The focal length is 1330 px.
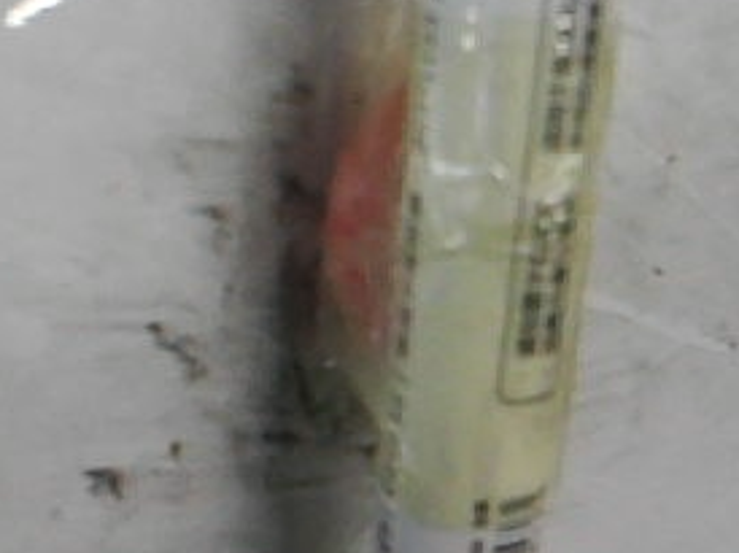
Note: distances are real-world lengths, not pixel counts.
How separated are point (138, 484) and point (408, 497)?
0.026 metres

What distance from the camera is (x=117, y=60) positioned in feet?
0.363

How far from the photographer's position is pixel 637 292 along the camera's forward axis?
0.150 m

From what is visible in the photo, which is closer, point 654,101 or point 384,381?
point 384,381

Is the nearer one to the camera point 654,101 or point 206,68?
point 206,68

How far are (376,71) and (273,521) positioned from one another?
0.150 ft

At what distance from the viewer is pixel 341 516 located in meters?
0.137

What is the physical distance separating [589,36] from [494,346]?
0.084ft

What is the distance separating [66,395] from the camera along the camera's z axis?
0.381 feet

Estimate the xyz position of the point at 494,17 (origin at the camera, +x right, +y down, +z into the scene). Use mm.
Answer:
(10, -20, 102)

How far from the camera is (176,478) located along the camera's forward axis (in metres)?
0.125

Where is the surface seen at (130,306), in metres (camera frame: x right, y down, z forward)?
(-0.021, 0.003, 0.117)

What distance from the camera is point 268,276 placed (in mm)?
125

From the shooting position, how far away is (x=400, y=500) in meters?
0.115

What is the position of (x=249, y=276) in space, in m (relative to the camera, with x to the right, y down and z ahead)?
(-0.011, 0.000, 0.123)

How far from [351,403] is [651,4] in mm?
52

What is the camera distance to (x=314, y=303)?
0.422 feet

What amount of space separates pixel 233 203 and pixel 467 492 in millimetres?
33

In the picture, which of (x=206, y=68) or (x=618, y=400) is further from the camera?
(x=618, y=400)

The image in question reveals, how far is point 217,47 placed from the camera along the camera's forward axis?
0.115 meters
